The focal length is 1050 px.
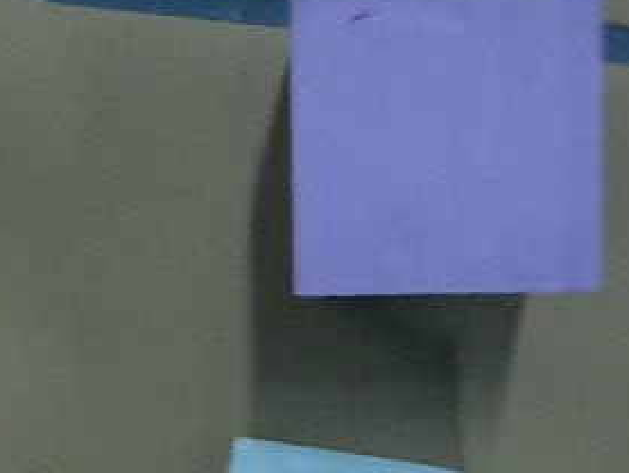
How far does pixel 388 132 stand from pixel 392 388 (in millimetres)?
84

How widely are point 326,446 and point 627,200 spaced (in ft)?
0.32

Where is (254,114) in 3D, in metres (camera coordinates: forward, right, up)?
(0.263, -0.015, 0.031)

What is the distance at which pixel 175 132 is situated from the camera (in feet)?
0.86

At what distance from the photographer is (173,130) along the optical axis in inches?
10.32

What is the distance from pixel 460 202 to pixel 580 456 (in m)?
0.10

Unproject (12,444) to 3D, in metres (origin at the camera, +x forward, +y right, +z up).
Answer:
(0.261, -0.076, -0.053)

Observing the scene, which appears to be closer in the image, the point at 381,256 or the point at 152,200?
the point at 381,256

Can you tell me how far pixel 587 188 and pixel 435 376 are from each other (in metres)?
0.08

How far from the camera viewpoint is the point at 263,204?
263 mm

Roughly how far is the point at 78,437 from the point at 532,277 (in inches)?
4.89

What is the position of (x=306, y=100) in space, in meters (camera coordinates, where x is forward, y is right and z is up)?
(0.204, -0.002, 0.026)

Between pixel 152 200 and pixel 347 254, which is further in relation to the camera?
pixel 152 200

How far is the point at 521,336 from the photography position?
0.27 metres

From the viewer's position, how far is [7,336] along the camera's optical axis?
0.26m

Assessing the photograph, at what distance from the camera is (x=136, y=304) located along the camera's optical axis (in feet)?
0.86

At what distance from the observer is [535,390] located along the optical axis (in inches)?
10.46

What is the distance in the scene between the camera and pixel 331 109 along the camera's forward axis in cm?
20.4

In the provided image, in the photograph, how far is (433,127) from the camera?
20.4 cm

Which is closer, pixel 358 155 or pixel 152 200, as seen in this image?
pixel 358 155

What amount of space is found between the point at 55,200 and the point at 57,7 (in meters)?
0.05
